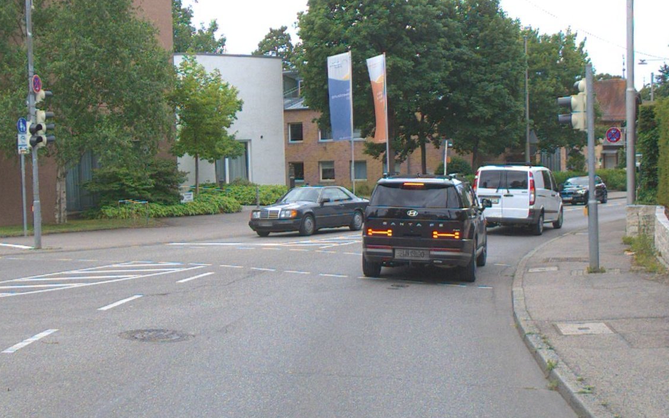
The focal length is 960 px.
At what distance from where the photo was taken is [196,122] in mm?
37308

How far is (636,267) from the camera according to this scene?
55.3ft

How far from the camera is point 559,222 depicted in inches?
1205

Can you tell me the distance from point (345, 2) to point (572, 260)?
31.9 metres

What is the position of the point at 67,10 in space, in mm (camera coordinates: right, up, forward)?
(-8173, 5804, 28673)

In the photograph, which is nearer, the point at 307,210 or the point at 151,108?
the point at 307,210

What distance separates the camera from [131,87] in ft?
96.2

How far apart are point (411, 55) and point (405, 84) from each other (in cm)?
168

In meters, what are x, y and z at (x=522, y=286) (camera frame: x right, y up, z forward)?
(2.97, -1.17, 15.53)

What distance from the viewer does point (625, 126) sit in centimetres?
2687

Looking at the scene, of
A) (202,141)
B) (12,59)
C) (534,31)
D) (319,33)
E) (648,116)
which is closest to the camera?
(648,116)

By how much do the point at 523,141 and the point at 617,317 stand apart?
54.9m

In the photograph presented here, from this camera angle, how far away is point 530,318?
11532 millimetres

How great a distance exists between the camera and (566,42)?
2640 inches

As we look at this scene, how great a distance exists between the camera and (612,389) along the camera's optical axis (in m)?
7.45

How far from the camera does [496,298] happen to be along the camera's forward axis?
552 inches

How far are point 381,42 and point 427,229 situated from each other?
3519 centimetres

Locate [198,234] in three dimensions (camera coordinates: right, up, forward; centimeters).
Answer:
(-401, -72, 2796)

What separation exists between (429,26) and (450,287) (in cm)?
3713

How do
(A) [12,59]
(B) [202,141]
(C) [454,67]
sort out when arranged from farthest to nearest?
(C) [454,67], (B) [202,141], (A) [12,59]

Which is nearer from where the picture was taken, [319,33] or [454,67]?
[319,33]

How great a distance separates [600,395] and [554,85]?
5934cm
